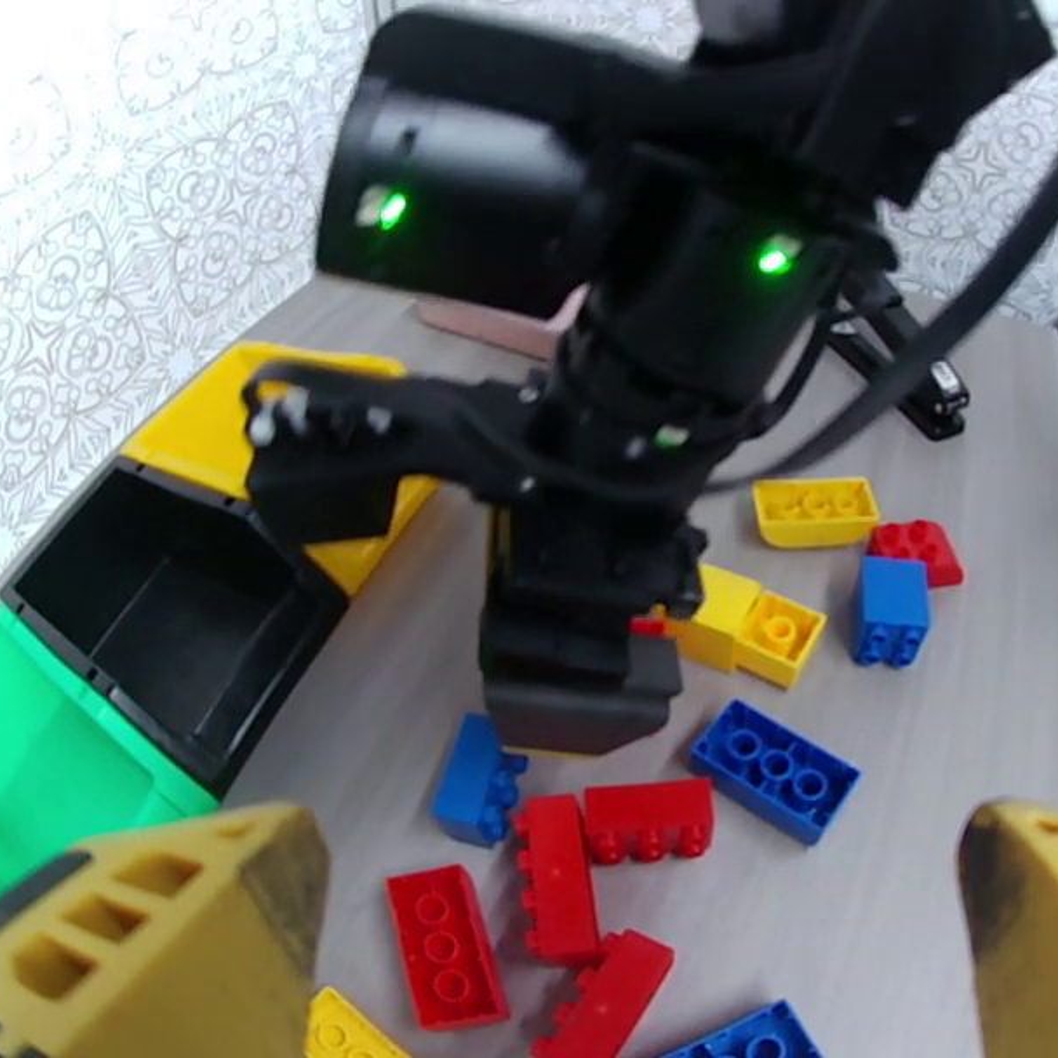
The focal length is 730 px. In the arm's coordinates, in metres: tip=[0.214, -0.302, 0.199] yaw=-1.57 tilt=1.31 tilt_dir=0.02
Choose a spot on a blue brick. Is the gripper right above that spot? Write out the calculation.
Blue brick: pixel (756, 763)
Spot straight below the gripper: (660, 1016)
Gap right in the picture: about 0.041 m
Gap up in the picture: about 0.103 m
Picture right, in the arm's axes = (cos(yaw), sin(yaw)) = (cos(-1.57), sin(-1.57)) = (0.001, -1.000)
Picture up, in the arm's axes = (-sin(yaw), cos(yaw)) = (1.000, 0.001)
Move = gap right * picture right + gap up * picture up = 0.041 * (0.001, -1.000) + 0.103 * (1.000, 0.001) = (0.103, -0.041) m
New position = tip + move = (0.214, -0.302) + (0.103, -0.041) = (0.317, -0.343) m
Length of the move = sqrt(0.103^2 + (-0.041)^2) = 0.111 m
Lined up (within 0.02 m)? 0.111 >= 0.02, so no
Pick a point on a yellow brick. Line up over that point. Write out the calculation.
Yellow brick: pixel (707, 637)
Spot straight below the gripper: (660, 1016)
Gap right in the picture: about 0.025 m
Gap up in the picture: about 0.162 m
Picture right, in the arm's axes = (cos(yaw), sin(yaw)) = (cos(-1.57), sin(-1.57)) = (0.001, -1.000)
Picture up, in the arm's axes = (-sin(yaw), cos(yaw)) = (1.000, 0.001)
Move = gap right * picture right + gap up * picture up = 0.025 * (0.001, -1.000) + 0.162 * (1.000, 0.001) = (0.162, -0.025) m
New position = tip + move = (0.214, -0.302) + (0.162, -0.025) = (0.376, -0.327) m
Length of the move = sqrt(0.162^2 + (-0.025)^2) = 0.164 m
Already lined up (within 0.02 m)? 0.164 >= 0.02, so no
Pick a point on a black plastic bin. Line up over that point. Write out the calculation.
Black plastic bin: pixel (160, 589)
Spot straight below the gripper: (660, 1016)
Gap right in the picture: about -0.299 m
Gap up in the picture: about 0.208 m
Picture right, in the arm's axes = (cos(yaw), sin(yaw)) = (cos(-1.57), sin(-1.57)) = (0.001, -1.000)
Picture up, in the arm's axes = (-sin(yaw), cos(yaw)) = (1.000, 0.001)
Move = gap right * picture right + gap up * picture up = -0.299 * (0.001, -1.000) + 0.208 * (1.000, 0.001) = (0.208, 0.299) m
New position = tip + move = (0.214, -0.302) + (0.208, 0.299) = (0.422, -0.003) m
Length of the move = sqrt(0.208^2 + 0.299^2) = 0.364 m
Already lined up (within 0.02 m)? 0.364 >= 0.02, so no
